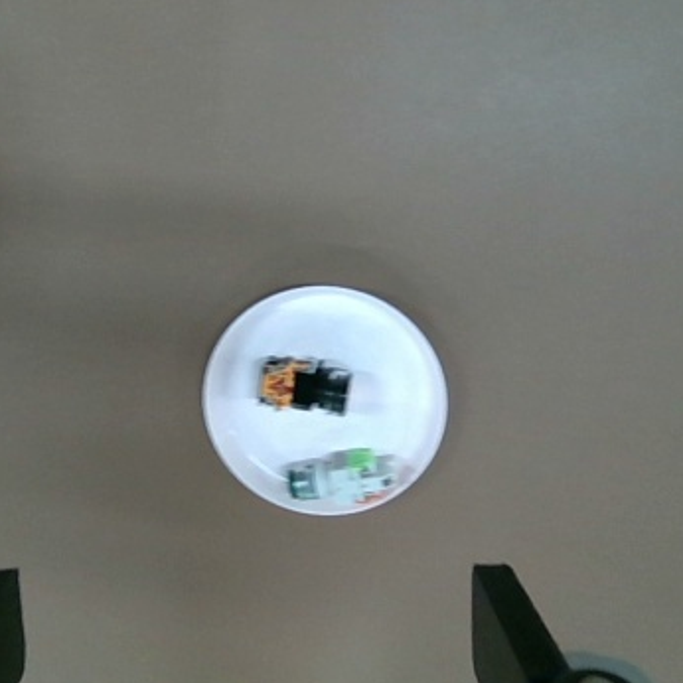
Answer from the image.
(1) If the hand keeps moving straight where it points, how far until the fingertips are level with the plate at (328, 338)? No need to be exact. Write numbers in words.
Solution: forty-two centimetres
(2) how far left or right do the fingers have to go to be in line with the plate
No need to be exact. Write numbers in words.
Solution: right four centimetres
